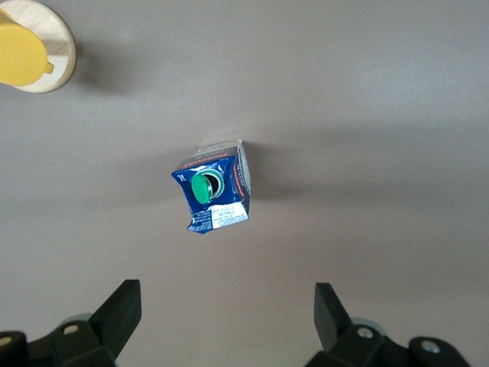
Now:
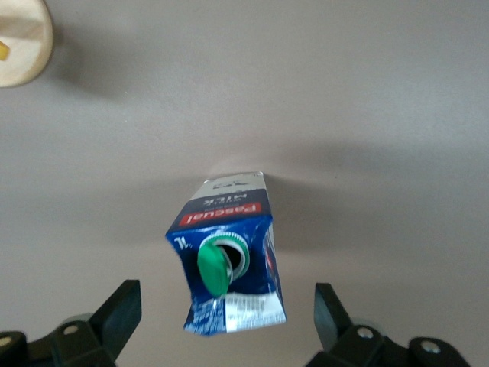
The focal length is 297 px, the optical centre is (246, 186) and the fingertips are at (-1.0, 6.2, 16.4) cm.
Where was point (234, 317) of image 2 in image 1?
[217, 220]
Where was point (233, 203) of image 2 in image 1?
[213, 154]
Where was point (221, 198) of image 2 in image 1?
[207, 154]
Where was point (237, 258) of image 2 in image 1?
[216, 183]
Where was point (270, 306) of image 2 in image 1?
[238, 211]
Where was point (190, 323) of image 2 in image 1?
[191, 224]
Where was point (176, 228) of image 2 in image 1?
[178, 170]
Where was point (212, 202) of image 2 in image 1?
[201, 157]
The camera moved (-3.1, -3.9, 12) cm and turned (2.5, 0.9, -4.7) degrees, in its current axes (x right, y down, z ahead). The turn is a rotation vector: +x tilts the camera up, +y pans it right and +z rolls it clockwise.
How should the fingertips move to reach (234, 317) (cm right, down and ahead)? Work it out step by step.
In image 1: (217, 220)
Lens distortion: small
Corrected for the turn = (217, 220) rotated by (-2.5, -0.9, 4.7) degrees = (209, 231)
Disparity in y = 231 - 317 = -86 px
Pixels from centre = 231 - 186 = 45 px
Depth = (focal length × move down - pixels from centre × move ahead) / disparity = (297 × (-3.9) - 45 × 12) / (-86) = (-1158.3 - 540) / (-86) = -1698.3 / (-86) = 19.7 cm
Right of the camera = (x - centre x) × depth / focal length = (234 - 246) × 19.7 / 297 = -0.8 cm
Down from the camera = (y - centre y) × depth / focal length = (317 - 186) × 19.7 / 297 = 8.7 cm
From the fingertips = (right, down, depth) - fingertips = (-0.8, 8.7, 19.7) - (-1.0, 6.2, 16.4) = (0.2, 2.5, 3.3) cm
Would the fingertips close on that exact spot? no
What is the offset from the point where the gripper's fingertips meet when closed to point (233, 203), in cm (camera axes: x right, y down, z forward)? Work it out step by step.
In image 1: (213, 154)
Lens distortion: small
Corrected for the turn = (213, 154) rotated by (-2.5, -0.9, 4.7) degrees = (211, 164)
Disparity in y = 164 - 203 = -39 px
Pixels from centre = 164 - 186 = -22 px
Depth = (focal length × move down - pixels from centre × move ahead) / disparity = (297 × (-3.9) - (-22) × 12) / (-39) = (-1158.3 - (-264)) / (-39) = -894.3 / (-39) = 22.9 cm
Right of the camera = (x - centre x) × depth / focal length = (233 - 246) × 22.9 / 297 = -1.0 cm
Down from the camera = (y - centre y) × depth / focal length = (203 - 186) × 22.9 / 297 = 1.3 cm
From the fingertips = (right, down, depth) - fingertips = (-1.0, 1.3, 22.9) - (-1.0, 6.2, 16.4) = (0.0, -4.9, 6.5) cm
Would the fingertips close on that exact spot? no
